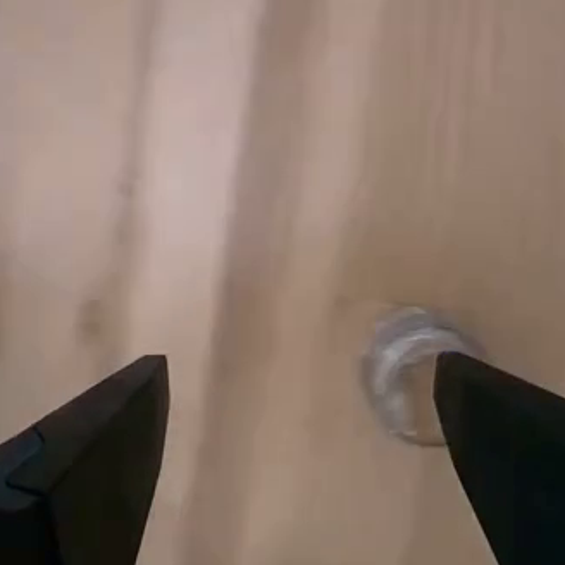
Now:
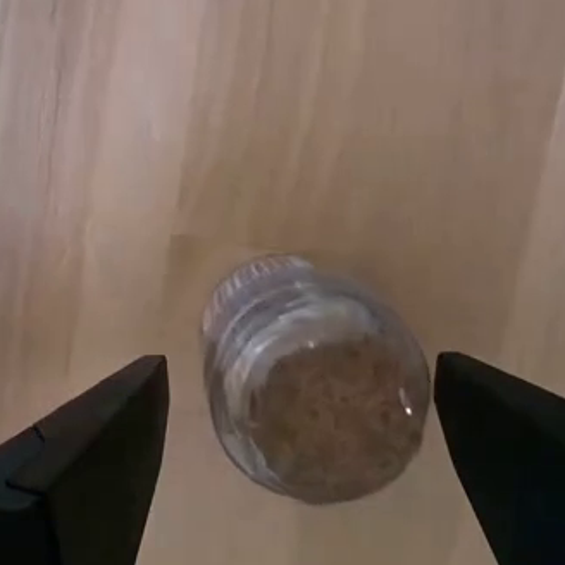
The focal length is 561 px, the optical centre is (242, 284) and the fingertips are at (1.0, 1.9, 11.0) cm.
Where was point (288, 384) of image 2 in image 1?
[409, 377]
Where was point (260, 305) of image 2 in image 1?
[393, 335]
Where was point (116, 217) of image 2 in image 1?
[298, 286]
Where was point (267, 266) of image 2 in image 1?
[399, 313]
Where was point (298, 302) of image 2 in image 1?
[417, 331]
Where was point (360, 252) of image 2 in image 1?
[461, 303]
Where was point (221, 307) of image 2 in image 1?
[371, 339]
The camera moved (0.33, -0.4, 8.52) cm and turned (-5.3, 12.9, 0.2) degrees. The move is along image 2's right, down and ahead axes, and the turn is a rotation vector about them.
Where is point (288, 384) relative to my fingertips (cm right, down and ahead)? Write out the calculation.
In image 1: (409, 377)
Lens distortion: small
Corrected for the turn = (409, 377) rotated by (5.3, -12.9, -0.2) degrees = (277, 321)
Parallax in y = 321 - 384 = -63 px
Pixels from centre = 321 - 284 = 37 px
Depth = (focal length * move down - pixels from centre * move ahead) / parallax = (561 * (-0.4) - 37 * 8.52) / (-63) = (-224.4 - 315.24) / (-63) = -539.64 / (-63) = 8.6 cm
Right of the camera = (x - centre x) * depth / focal length = (288 - 242) * 8.6 / 561 = 0.7 cm
Down from the camera = (y - centre y) * depth / focal length = (384 - 284) * 8.6 / 561 = 1.5 cm
From the fingertips = (right, down, depth) - fingertips = (0.7, 1.5, 8.6) - (1.0, 1.9, 11.0) = (-0.3, -0.4, -2.4) cm
Between the fingers? maybe
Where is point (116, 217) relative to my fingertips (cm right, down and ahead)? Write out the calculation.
In image 1: (298, 286)
Lens distortion: small
Corrected for the turn = (298, 286) rotated by (5.3, -12.9, -0.2) degrees = (171, 234)
Parallax in x = 171 - 116 = 55 px
Pixels from centre = 171 - 242 = -71 px
Depth = (focal length * move right - pixels from centre * move ahead) / parallax = (561 * 0.33 - (-71) * 8.52) / 55 = (185.13 - (-604.92)) / 55 = 790.05 / 55 = 14.4 cm
Right of the camera = (x - centre x) * depth / focal length = (116 - 242) * 14.4 / 561 = -3.2 cm
Down from the camera = (y - centre y) * depth / focal length = (217 - 284) * 14.4 / 561 = -1.7 cm
From the fingertips = (right, down, depth) - fingertips = (-3.2, -1.7, 14.4) - (1.0, 1.9, 11.0) = (-4.2, -3.6, 3.4) cm
Between the fingers? no
